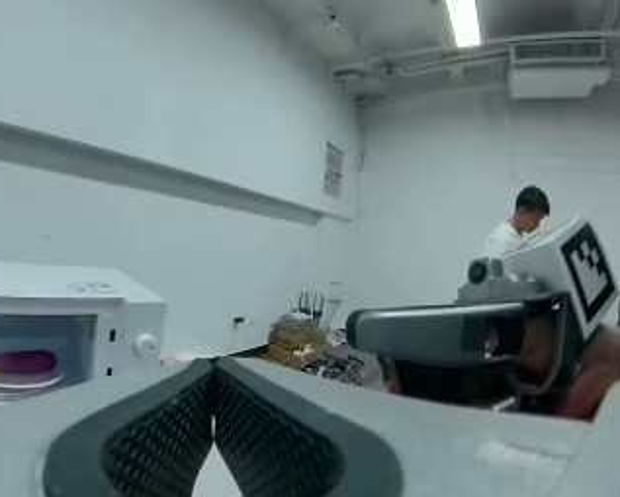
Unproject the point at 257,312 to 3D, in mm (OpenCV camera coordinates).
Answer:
(-455, 578, 2626)

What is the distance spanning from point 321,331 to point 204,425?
3.037 metres

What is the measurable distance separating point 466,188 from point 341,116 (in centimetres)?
163.8

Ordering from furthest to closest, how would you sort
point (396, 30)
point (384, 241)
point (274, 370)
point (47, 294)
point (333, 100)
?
point (384, 241)
point (333, 100)
point (396, 30)
point (47, 294)
point (274, 370)

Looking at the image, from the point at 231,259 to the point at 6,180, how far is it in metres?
1.631

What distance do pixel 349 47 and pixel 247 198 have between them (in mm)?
1960

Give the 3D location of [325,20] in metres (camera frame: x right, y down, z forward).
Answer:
(0.244, -1.908, 2.154)

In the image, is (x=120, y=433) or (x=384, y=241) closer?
(x=120, y=433)

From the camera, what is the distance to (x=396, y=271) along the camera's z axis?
12.106ft

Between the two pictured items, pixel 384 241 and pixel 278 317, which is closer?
pixel 278 317

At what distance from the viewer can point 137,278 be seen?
5.194 ft

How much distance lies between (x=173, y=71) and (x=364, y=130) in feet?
9.724

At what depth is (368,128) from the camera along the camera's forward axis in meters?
3.884

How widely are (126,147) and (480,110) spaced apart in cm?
366.7

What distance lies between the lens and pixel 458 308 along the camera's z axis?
0.170m

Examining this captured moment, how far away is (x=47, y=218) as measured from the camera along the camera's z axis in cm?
107.8

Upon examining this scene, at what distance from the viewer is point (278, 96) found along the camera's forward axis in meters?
2.341

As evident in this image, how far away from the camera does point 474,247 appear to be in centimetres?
325.5

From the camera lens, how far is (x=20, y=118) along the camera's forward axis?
795mm

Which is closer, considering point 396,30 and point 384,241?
point 396,30

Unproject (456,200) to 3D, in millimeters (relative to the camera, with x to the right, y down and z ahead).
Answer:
(1674, -505, 3359)

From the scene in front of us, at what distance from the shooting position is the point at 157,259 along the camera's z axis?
1686mm

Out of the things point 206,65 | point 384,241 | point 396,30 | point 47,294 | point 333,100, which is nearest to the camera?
point 47,294
